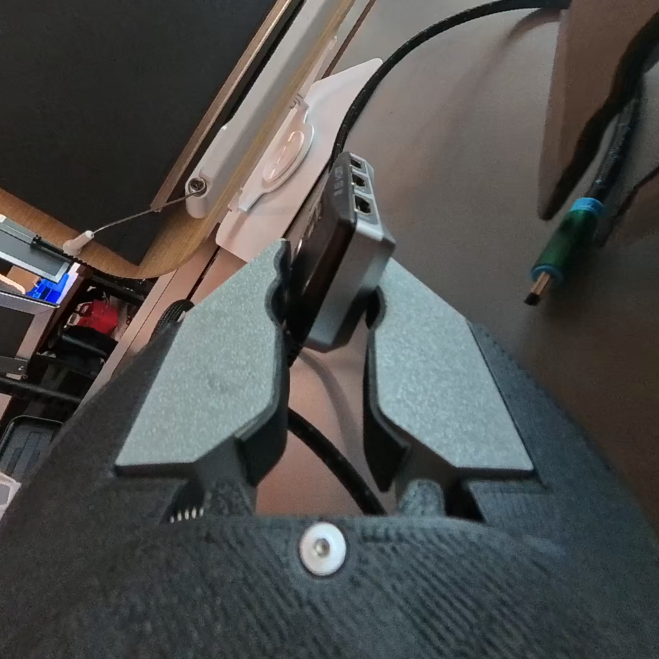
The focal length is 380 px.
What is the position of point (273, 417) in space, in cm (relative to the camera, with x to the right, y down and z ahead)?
(-1.1, 1.6, 7.5)

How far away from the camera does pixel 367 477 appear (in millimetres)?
175

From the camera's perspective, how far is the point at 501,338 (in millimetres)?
153

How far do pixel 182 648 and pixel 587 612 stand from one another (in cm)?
4.6

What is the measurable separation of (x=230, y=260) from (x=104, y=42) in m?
0.208

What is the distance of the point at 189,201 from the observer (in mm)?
230

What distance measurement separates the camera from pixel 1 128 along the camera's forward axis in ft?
0.723

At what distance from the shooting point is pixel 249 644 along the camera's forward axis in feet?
0.154

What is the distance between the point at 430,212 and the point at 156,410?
7.11 inches

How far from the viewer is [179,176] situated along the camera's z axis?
22.9cm

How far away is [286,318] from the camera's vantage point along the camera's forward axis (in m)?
0.109

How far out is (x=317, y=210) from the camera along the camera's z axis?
0.418ft

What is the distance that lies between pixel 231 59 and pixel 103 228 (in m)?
0.135

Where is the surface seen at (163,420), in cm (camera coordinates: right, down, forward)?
(-3.1, 1.6, 7.3)

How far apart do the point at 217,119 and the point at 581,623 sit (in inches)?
10.46

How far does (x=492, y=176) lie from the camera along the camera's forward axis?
18.5cm

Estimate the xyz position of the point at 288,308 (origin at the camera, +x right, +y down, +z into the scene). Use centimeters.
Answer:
(-1.2, -0.8, 11.1)
